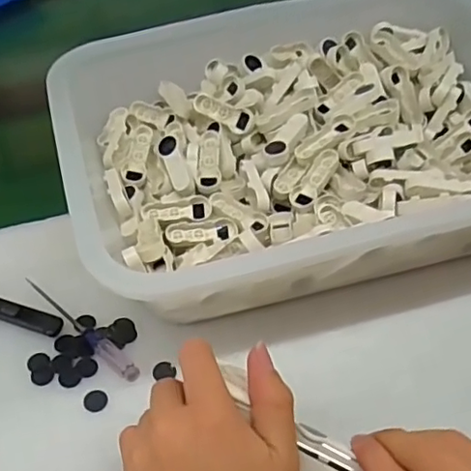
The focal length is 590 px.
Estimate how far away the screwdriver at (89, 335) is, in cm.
40.3
